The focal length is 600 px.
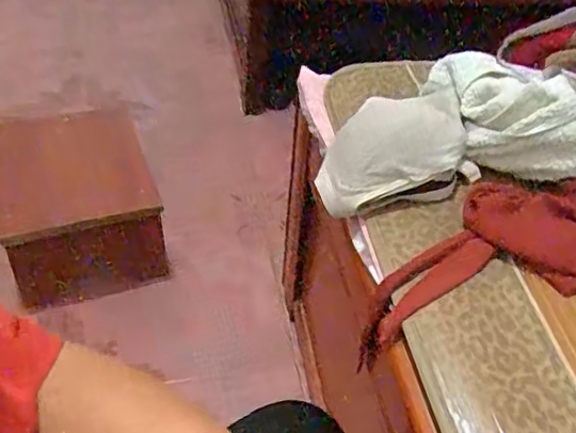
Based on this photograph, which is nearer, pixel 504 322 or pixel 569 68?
pixel 504 322

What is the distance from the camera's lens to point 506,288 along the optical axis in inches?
23.09

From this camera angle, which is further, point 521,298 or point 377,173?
point 377,173

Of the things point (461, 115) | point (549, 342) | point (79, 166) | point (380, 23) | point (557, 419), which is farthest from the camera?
point (380, 23)

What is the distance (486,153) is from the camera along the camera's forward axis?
0.673m

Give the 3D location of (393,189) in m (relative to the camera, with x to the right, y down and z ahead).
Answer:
(0.115, -0.029, 0.656)

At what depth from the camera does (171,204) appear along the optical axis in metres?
1.375

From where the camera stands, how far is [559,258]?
59.1 centimetres

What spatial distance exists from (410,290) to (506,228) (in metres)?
0.123

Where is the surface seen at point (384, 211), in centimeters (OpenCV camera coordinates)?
(10.7, -0.5, 66.1)

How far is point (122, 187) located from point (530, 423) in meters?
1.009

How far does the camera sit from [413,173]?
0.655 meters

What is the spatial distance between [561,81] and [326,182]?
0.277 metres

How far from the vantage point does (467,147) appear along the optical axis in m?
0.681

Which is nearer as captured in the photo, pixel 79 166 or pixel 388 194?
pixel 388 194

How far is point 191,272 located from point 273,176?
0.987ft

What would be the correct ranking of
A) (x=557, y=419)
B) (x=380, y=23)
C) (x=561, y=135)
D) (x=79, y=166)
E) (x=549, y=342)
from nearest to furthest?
(x=557, y=419)
(x=549, y=342)
(x=561, y=135)
(x=79, y=166)
(x=380, y=23)

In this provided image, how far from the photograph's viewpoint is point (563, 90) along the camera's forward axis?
2.076 ft

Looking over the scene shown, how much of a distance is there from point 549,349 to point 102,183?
3.331ft

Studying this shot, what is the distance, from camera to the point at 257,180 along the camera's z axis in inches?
56.33

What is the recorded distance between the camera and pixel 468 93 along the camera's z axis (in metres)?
0.697

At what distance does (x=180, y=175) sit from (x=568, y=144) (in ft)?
3.062

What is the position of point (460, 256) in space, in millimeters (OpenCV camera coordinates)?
(176, 41, 607)
